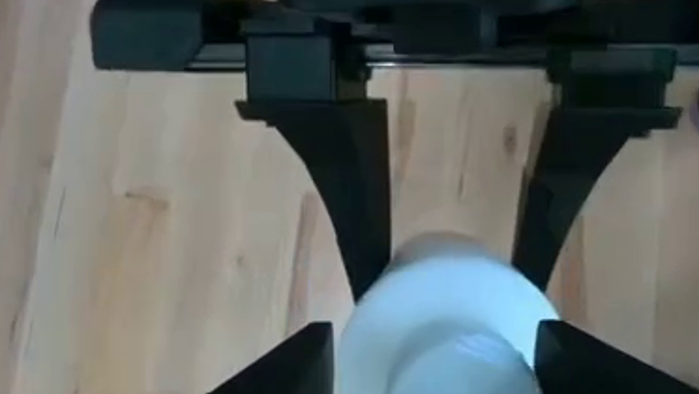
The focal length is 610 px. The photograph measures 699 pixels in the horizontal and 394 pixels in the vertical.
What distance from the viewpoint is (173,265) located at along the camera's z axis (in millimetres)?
401

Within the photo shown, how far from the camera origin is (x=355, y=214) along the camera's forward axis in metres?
0.167

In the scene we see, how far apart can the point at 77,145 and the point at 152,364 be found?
0.159m

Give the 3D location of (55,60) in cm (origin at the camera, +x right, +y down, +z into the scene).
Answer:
(-20.5, -9.4, 45.1)

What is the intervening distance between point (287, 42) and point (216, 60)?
0.021 m

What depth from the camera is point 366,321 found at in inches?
4.80

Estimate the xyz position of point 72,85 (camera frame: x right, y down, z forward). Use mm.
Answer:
(-191, -76, 444)

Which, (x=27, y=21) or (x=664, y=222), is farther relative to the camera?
(x=27, y=21)

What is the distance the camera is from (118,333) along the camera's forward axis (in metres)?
0.397

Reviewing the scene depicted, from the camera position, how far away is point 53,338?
40.4 cm

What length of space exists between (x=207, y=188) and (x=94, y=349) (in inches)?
4.98

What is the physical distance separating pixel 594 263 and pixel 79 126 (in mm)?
350

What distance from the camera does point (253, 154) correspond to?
16.07 inches

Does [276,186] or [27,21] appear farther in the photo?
[27,21]

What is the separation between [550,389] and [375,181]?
0.089 meters

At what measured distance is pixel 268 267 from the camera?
0.389 metres

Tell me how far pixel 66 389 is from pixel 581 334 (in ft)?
1.263

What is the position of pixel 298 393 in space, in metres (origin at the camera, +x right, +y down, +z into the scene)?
(-0.006, 0.025, 0.078)

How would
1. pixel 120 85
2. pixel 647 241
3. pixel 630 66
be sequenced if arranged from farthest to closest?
pixel 120 85, pixel 647 241, pixel 630 66

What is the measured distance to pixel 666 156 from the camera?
14.14 inches

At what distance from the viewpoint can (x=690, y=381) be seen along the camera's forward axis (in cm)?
32.8

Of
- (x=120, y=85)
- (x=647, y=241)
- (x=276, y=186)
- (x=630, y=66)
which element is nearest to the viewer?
(x=630, y=66)

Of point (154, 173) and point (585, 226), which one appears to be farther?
point (154, 173)
